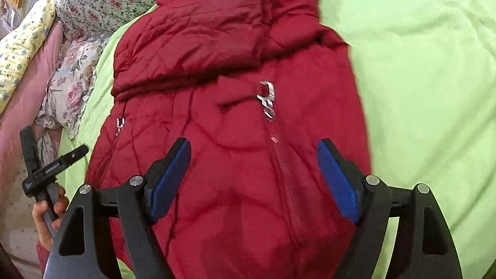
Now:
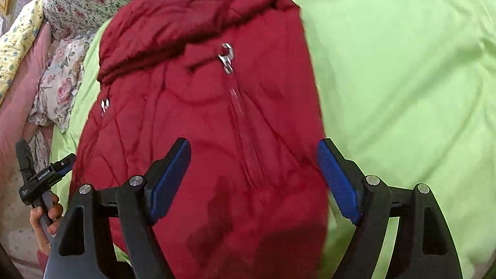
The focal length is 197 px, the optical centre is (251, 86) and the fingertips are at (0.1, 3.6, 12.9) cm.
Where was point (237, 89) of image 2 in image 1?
[281, 139]
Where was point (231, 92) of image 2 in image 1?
[273, 140]
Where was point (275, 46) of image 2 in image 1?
[324, 93]
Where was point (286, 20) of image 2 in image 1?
[335, 61]
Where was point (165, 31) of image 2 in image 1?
[192, 56]
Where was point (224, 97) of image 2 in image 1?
[265, 148]
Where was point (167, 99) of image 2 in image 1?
[195, 135]
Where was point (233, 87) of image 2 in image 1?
[275, 134]
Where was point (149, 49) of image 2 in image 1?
[173, 73]
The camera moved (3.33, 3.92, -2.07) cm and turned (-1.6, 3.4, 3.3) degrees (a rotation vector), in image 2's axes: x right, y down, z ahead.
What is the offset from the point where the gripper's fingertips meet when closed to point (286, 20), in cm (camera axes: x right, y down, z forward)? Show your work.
In image 1: (335, 61)
Lens distortion: too large to triangulate
Depth: about 20.5 cm
Right of the camera: about 3.8 cm
Down from the camera: about -7.2 cm
Offset = (right, down, depth) - fingertips = (3.8, -7.2, 20.5) - (0.1, 3.6, 12.9) = (3.7, -10.8, 7.6) cm
Between the fingers? no
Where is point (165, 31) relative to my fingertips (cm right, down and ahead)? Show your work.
In image 1: (192, 56)
Lens distortion: too large to triangulate
Depth: about 27.5 cm
Right of the camera: about -13.3 cm
Down from the camera: about -8.4 cm
Offset = (right, down, depth) - fingertips = (-13.3, -8.4, 27.5) - (0.1, 3.6, 12.9) = (-13.4, -12.0, 14.6) cm
Between the fingers? no
